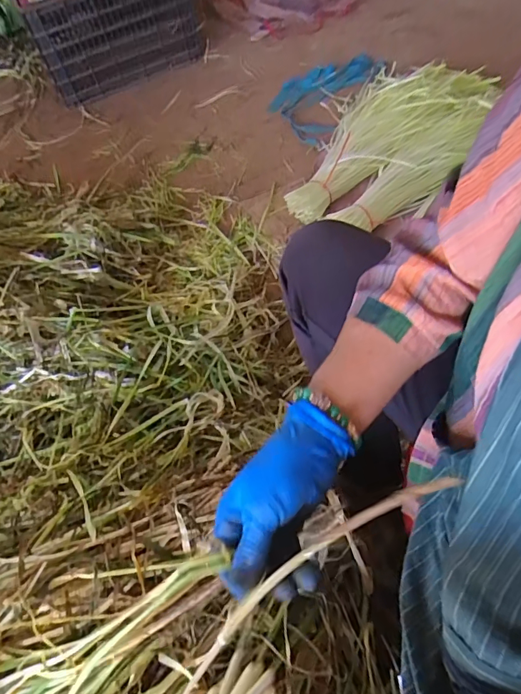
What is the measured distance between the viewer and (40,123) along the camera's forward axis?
134.5cm

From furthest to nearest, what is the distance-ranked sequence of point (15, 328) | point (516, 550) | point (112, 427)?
point (15, 328) > point (112, 427) > point (516, 550)

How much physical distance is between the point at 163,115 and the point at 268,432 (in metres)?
1.106

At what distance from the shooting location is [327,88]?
1.307 m

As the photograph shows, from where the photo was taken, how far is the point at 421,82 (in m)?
1.116

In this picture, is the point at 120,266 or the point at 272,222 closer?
the point at 120,266

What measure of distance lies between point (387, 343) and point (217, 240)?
77.0 centimetres

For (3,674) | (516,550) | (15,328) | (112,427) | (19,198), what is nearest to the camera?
(516,550)

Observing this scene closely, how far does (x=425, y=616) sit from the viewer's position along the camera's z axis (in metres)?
0.386

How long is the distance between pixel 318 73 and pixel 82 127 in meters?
0.725

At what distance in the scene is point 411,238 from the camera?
38.2 cm

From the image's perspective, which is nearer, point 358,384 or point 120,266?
point 358,384

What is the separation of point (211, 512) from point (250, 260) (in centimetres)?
66.2

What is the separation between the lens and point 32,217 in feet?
3.503

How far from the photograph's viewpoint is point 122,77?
1428mm

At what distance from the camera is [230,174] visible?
3.924ft

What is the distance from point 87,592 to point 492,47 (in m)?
1.674

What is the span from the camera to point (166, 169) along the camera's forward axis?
1230 mm

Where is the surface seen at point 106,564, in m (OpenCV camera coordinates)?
(-0.147, 0.208, 0.433)

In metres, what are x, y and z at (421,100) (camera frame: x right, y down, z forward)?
(0.386, -0.588, 1.084)

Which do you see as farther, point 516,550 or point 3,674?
point 3,674

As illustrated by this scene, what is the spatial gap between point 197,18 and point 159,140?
612 mm

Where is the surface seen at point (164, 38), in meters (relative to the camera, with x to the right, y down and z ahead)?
(-0.305, -0.983, 1.445)
